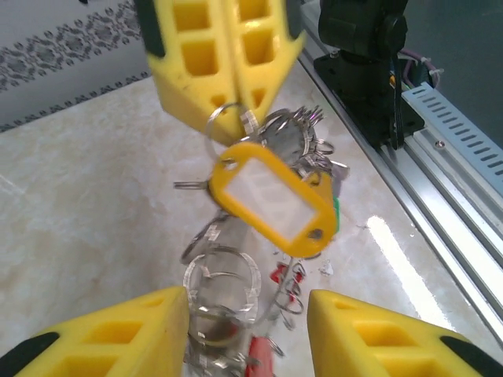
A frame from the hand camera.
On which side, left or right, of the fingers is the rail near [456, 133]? right
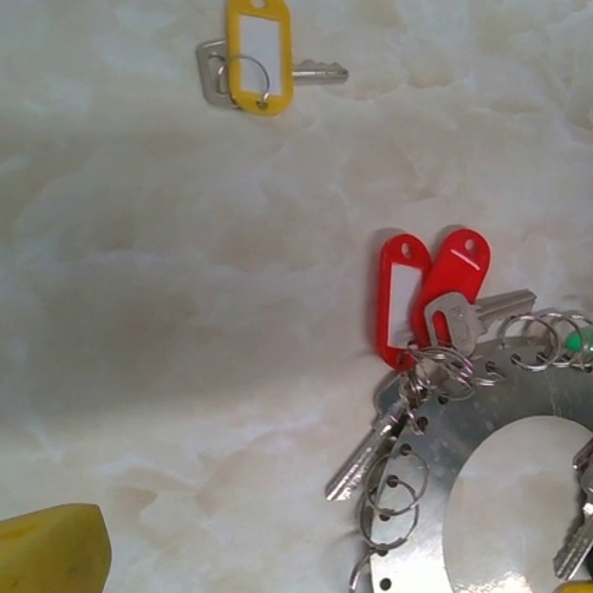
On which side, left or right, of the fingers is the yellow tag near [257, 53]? left
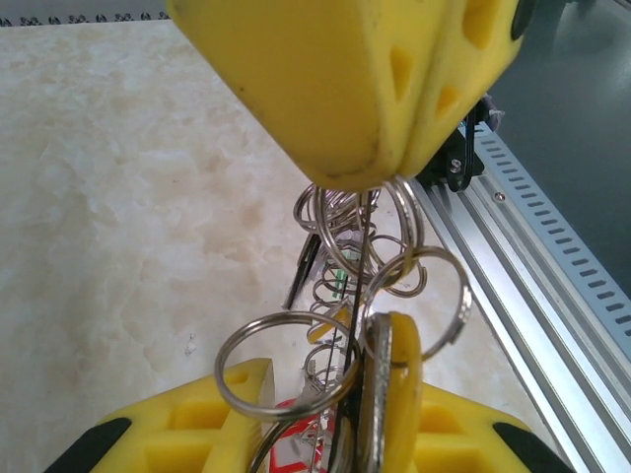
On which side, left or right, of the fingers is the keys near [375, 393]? right
